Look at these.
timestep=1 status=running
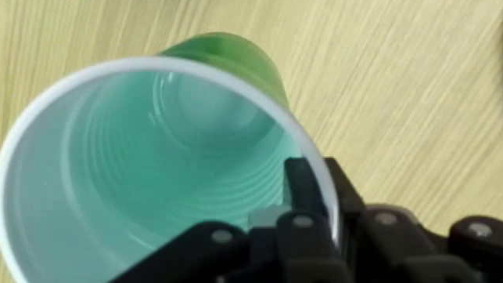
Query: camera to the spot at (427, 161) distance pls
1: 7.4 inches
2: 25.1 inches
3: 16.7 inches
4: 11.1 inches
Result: 3
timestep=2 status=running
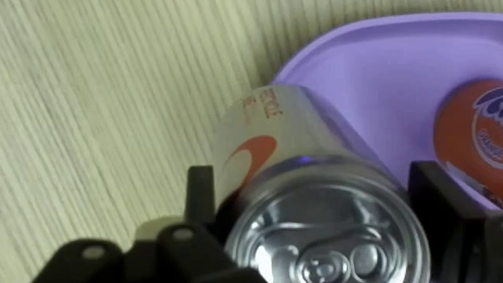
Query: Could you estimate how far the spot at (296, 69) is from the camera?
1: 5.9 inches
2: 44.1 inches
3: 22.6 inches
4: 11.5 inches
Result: 4
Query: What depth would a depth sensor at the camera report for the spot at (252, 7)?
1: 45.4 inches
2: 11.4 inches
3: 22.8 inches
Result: 2
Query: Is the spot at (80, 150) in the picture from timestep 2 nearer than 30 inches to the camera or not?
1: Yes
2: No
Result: 1
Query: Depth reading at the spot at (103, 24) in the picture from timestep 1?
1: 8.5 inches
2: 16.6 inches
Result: 2
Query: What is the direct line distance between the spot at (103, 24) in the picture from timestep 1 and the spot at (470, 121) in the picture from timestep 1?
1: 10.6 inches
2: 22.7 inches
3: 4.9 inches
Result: 1
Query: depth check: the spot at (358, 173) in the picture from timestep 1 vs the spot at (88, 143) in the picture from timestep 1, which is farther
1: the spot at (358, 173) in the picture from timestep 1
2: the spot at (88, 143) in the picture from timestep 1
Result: 1
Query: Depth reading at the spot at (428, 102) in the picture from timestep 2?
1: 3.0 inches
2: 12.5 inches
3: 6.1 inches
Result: 2
